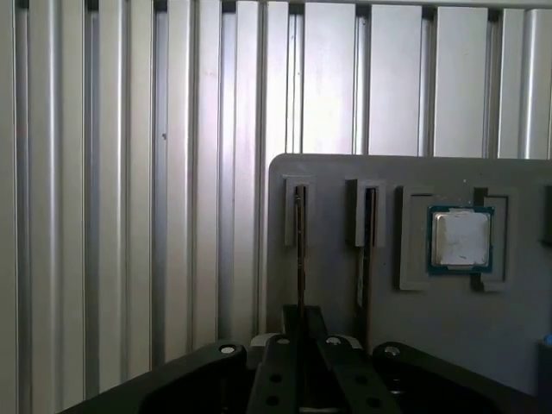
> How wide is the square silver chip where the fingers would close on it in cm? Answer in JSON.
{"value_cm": 3}
